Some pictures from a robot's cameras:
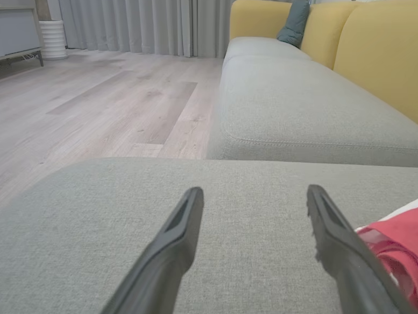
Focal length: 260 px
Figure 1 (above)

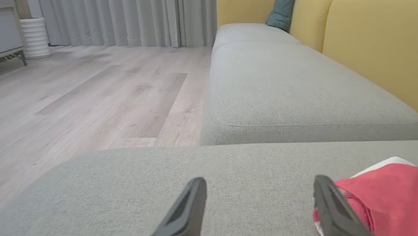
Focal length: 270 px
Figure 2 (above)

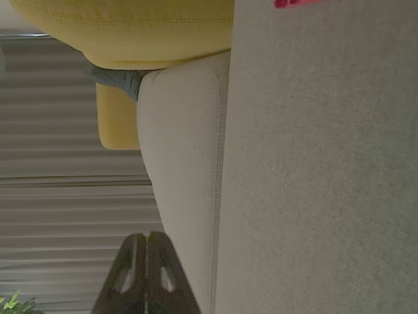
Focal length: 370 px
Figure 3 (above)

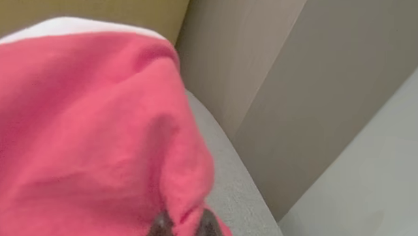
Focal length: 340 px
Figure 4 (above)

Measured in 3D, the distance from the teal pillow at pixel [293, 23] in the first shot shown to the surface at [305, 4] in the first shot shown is 0.17 m.
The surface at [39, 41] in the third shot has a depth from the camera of 3.44 m.
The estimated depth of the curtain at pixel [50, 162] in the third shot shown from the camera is 3.71 m.
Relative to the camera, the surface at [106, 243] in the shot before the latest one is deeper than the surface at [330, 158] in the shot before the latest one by 3.78 m.
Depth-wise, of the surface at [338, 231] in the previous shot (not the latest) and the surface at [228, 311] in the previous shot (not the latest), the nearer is the surface at [338, 231] in the previous shot (not the latest).
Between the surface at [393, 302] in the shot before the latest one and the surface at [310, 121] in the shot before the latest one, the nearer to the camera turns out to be the surface at [393, 302] in the shot before the latest one.
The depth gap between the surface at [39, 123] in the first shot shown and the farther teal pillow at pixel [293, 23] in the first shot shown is 0.64 m.
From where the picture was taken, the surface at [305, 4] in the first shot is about 2.01 m away.
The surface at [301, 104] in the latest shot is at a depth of 0.46 m.
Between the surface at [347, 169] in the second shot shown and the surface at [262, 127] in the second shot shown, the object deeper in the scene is the surface at [262, 127] in the second shot shown.
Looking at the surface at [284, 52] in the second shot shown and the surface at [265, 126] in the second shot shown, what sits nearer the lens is the surface at [265, 126] in the second shot shown.
